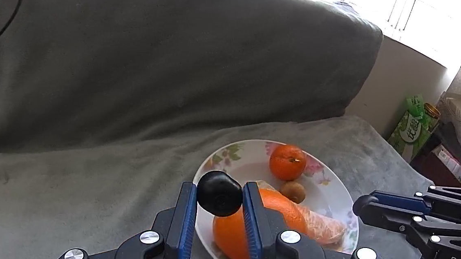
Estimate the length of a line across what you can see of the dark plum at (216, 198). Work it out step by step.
True size: about 2.1 cm
Edge pixels: (207, 211), (231, 177)
Size in the image = sqrt((231 - 207)^2 + (211 - 177)^2) = 42 px
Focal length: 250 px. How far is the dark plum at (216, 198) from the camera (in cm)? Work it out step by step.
Distance = focal length * true size / size in the image = 250 * 2.1 / 42 = 12.5 cm
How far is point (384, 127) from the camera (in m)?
0.66
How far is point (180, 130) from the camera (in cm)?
33.4
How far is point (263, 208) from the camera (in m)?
0.10
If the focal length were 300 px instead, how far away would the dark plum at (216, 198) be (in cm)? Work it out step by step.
Distance = focal length * true size / size in the image = 300 * 2.1 / 42 = 15.0 cm
